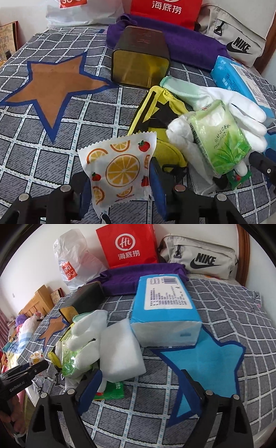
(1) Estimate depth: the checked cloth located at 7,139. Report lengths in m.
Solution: 0.124 m.
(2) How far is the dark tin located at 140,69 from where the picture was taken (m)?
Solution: 0.197 m.
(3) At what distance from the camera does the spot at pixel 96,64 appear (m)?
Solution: 0.240 m.
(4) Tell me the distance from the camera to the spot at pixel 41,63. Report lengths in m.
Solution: 0.223 m.
